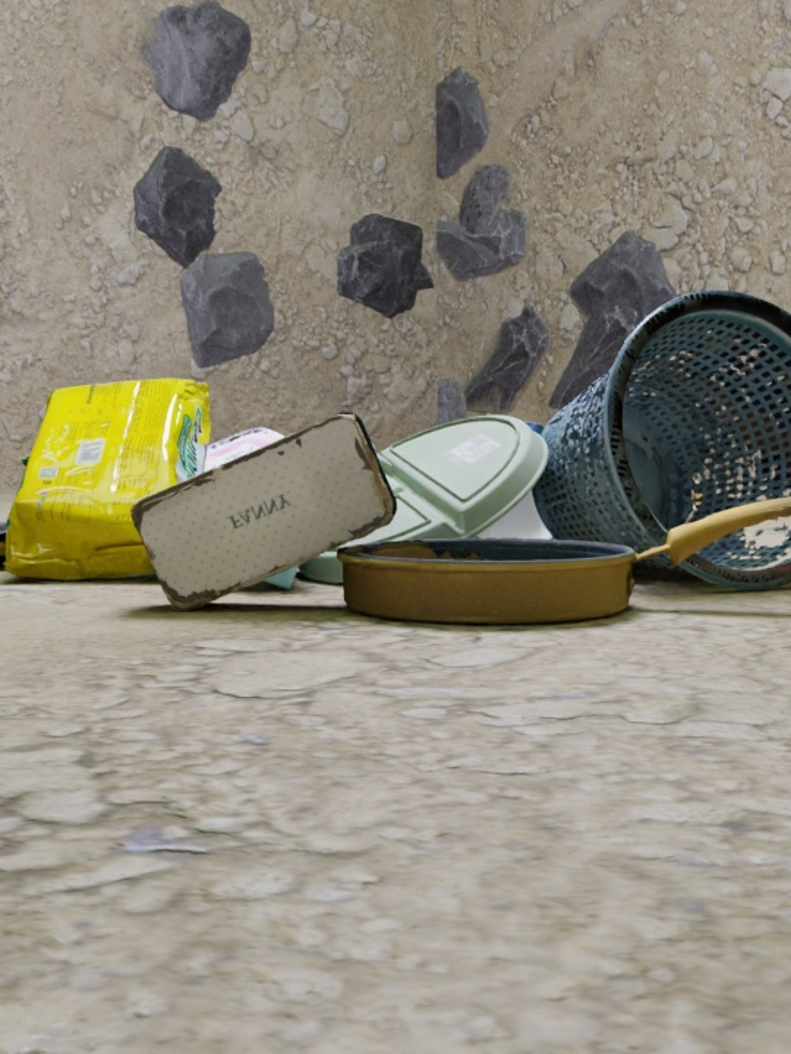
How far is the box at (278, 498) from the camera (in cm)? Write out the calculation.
Opposite edges: (150, 562), (379, 465)
True span ~ 17.0 cm
Apparent span = sqrt((379 - 150)**2 + (562 - 465)**2) = 249 px
Focal length ~ 1340 px
Distance from the camera = focal length * true span / apparent span = 1340 * 17.0 / 249 = 91.5 cm
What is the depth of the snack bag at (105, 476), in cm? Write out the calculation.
Opposite edges: (24, 470), (202, 469)
True span ~ 15.6 cm
Apparent span = sqrt((202 - 24)**2 + (470 - 469)**2) = 178 px
Distance from the camera = focal length * true span / apparent span = 1340 * 15.6 / 178 = 117.4 cm
